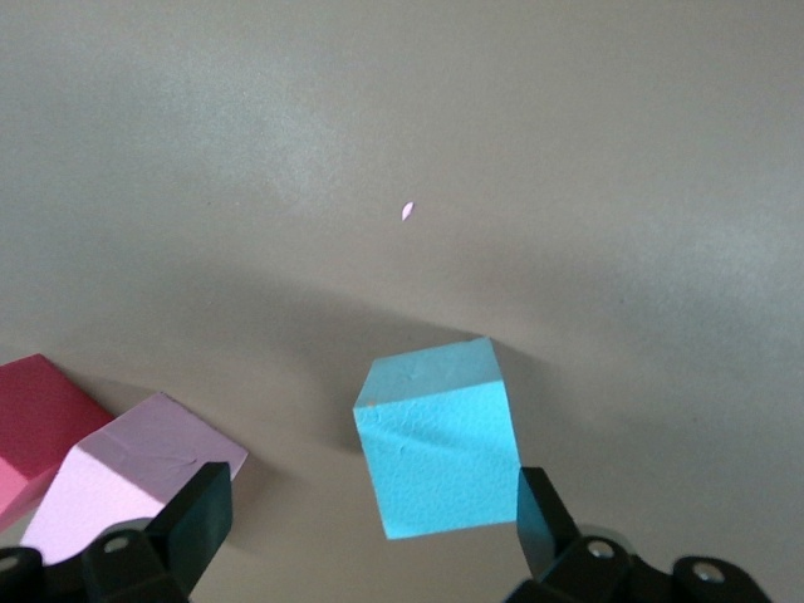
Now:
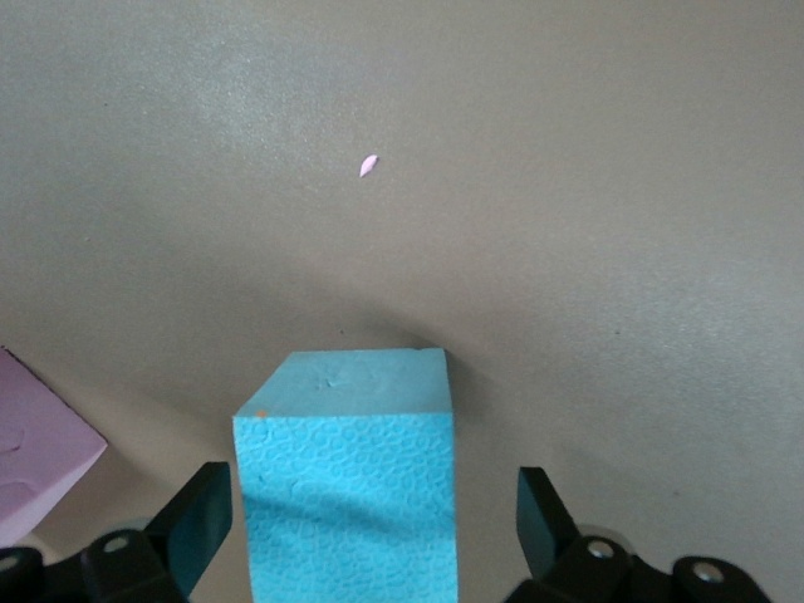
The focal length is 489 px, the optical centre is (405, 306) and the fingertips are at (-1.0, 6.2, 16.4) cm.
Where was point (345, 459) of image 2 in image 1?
[434, 425]
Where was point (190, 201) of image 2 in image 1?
[280, 261]
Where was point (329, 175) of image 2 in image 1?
[379, 223]
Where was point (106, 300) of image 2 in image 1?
[230, 345]
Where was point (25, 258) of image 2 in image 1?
[169, 325]
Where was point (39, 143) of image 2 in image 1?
[166, 240]
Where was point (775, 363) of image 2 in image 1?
[754, 303]
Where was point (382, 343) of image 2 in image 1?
[441, 341]
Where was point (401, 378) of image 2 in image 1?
[461, 364]
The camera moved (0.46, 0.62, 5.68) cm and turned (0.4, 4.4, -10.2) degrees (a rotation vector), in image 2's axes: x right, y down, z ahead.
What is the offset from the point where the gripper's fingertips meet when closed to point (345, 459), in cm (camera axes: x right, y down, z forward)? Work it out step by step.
Same point in image 1: (434, 425)
Lens distortion: small
Corrected for the turn = (434, 425) rotated by (-0.4, -4.4, 10.2) degrees = (375, 429)
Parallax in x = 375 - 345 = 30 px
Pixels from centre = 375 - 405 = -30 px
Depth = (focal length · move right - pixels from centre · move ahead) / parallax = (489 · 0.46 - (-30) · 5.68) / 30 = (224.94 - (-170.4)) / 30 = 395.34 / 30 = 13.2 cm
Right of the camera = (x - centre x) · depth / focal length = (345 - 405) · 13.2 / 489 = -1.6 cm
Down from the camera = (y - centre y) · depth / focal length = (459 - 306) · 13.2 / 489 = 4.1 cm
Offset = (right, down, depth) - fingertips = (-1.6, 4.1, 13.2) - (-1.0, 6.2, 16.4) = (-0.6, -2.1, -3.2) cm
Would the fingertips close on that exact spot? no
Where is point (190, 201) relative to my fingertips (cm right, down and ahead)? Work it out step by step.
Same point in image 1: (280, 261)
Lens distortion: small
Corrected for the turn = (280, 261) rotated by (-0.4, -4.4, 10.2) degrees = (249, 238)
Parallax in x = 249 - 190 = 59 px
Pixels from centre = 249 - 405 = -156 px
Depth = (focal length · move right - pixels from centre · move ahead) / parallax = (489 · 0.46 - (-156) · 5.68) / 59 = (224.94 - (-886.08)) / 59 = 1111.02 / 59 = 18.8 cm
Right of the camera = (x - centre x) · depth / focal length = (190 - 405) · 18.8 / 489 = -8.3 cm
Down from the camera = (y - centre y) · depth / focal length = (201 - 306) · 18.8 / 489 = -4.0 cm
Offset = (right, down, depth) - fingertips = (-8.3, -4.0, 18.8) - (-1.0, 6.2, 16.4) = (-7.3, -10.2, 2.4) cm
Would the fingertips close on that exact spot? no
